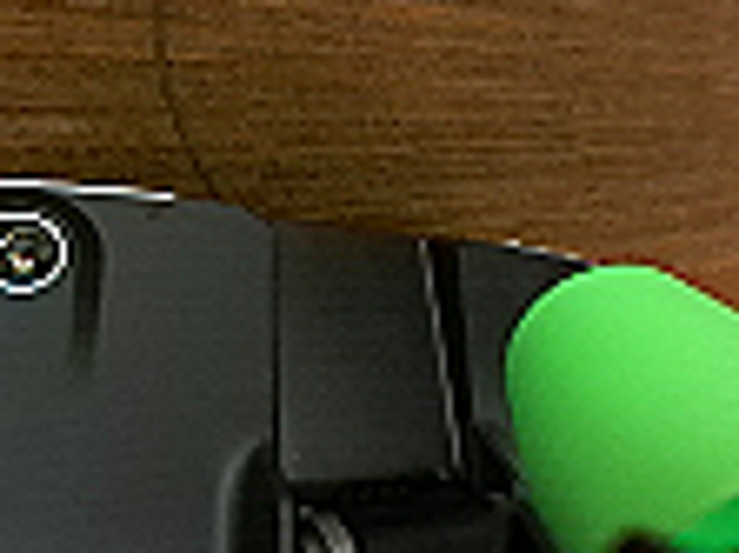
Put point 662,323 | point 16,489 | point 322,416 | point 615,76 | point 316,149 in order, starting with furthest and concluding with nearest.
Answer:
point 615,76 → point 316,149 → point 322,416 → point 16,489 → point 662,323

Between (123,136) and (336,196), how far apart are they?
0.27 metres

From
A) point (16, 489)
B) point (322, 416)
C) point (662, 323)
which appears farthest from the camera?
point (322, 416)

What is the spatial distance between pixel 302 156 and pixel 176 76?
185 mm

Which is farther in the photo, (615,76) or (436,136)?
(615,76)

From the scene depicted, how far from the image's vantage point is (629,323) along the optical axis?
0.507 ft

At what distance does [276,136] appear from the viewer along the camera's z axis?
84.5 centimetres

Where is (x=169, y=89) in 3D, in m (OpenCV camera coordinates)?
(-0.249, -0.236, 0.795)

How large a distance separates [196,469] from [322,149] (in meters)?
0.53

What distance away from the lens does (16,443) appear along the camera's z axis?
0.42 metres

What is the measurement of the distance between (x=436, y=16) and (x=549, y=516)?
96.6 centimetres

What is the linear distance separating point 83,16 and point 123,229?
1.457 feet

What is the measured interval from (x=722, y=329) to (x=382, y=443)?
456mm

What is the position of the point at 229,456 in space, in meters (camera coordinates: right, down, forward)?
(-0.099, 0.130, 0.452)

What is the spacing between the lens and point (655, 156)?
116.2cm

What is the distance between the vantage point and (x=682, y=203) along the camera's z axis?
1.18 m

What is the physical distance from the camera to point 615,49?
1.15 m

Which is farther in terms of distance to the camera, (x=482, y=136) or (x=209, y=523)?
(x=482, y=136)

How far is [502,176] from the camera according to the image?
3.281ft

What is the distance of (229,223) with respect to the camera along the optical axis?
49.8cm

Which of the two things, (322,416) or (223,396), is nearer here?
(223,396)

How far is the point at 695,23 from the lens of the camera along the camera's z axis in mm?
1281

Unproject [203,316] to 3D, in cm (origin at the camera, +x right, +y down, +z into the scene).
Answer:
(-12.4, 3.0, 47.4)
